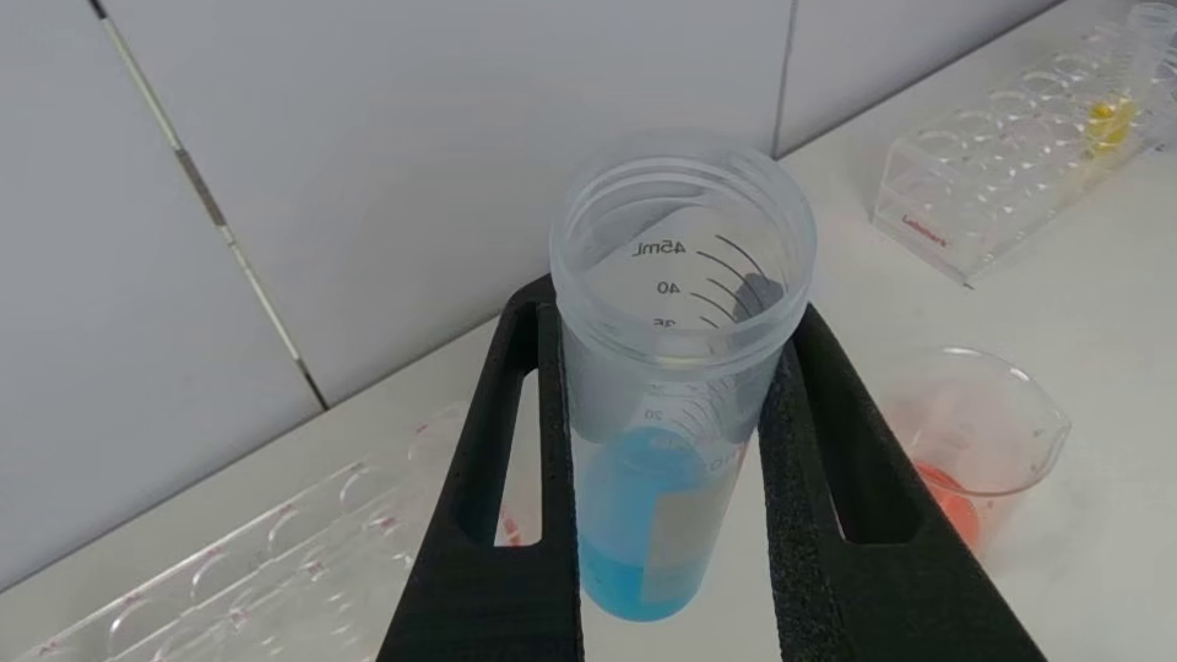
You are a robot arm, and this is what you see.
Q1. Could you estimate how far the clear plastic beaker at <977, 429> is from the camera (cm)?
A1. 40 cm

